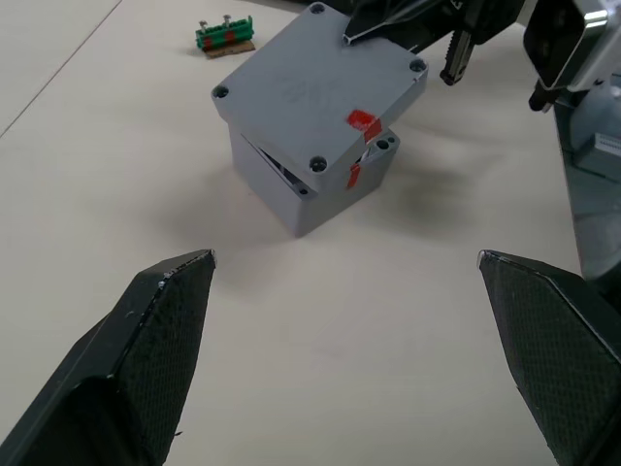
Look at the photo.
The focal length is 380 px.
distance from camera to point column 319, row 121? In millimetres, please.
173 millimeters
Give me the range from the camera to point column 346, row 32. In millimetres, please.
185 millimeters
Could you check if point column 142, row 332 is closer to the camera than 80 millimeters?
yes
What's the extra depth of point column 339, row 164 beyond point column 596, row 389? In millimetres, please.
109 millimeters
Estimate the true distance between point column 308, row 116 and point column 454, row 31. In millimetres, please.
114 millimeters
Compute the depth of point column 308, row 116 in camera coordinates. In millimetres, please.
174 millimeters
